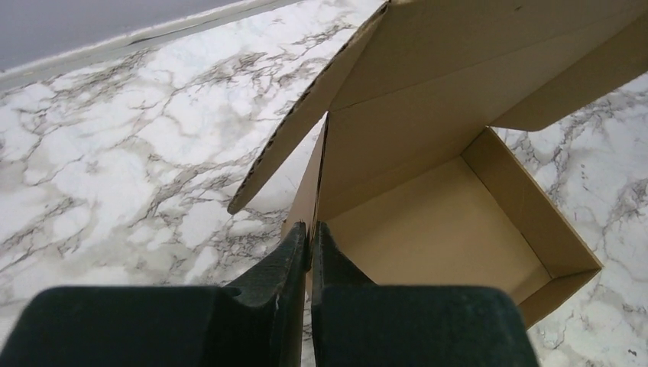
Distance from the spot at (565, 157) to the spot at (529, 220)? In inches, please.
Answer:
The distance separating the spot at (529, 220) and the spot at (565, 157) is roughly 6.2 inches.
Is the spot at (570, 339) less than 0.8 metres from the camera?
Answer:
Yes
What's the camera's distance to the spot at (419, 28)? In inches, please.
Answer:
The camera is separated from the spot at (419, 28) by 4.5 inches.
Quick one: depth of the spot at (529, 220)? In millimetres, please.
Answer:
Measured from the camera, the spot at (529, 220) is 368 millimetres away.
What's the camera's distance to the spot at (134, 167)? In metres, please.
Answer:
The z-distance from the camera to the spot at (134, 167) is 0.355 metres.
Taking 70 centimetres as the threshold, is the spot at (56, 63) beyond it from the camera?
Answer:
No
